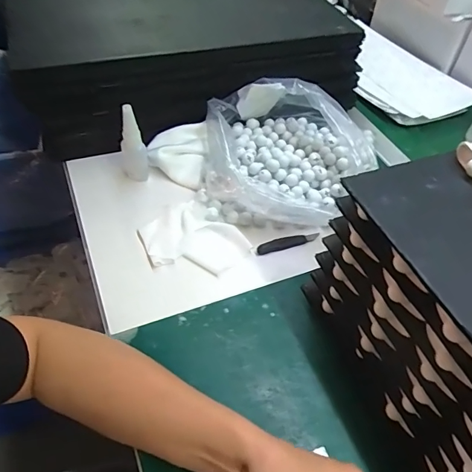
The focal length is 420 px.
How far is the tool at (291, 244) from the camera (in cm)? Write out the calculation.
Opposite edges: (256, 250), (319, 234)
Actual size parallel to the image plane ≈ 8.0 cm
Size in pixels = √((319 - 256)² + (250 - 234)²) = 65 px
Distance = focal length × actual size / size in pixels = 420 × 8.0 / 65 = 51.7 cm
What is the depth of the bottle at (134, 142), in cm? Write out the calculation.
Opposite edges: (128, 104), (137, 181)
Actual size parallel to the image plane ≈ 9.8 cm
Size in pixels = √((137 - 128)² + (181 - 104)²) = 78 px
Distance = focal length × actual size / size in pixels = 420 × 9.8 / 78 = 52.8 cm
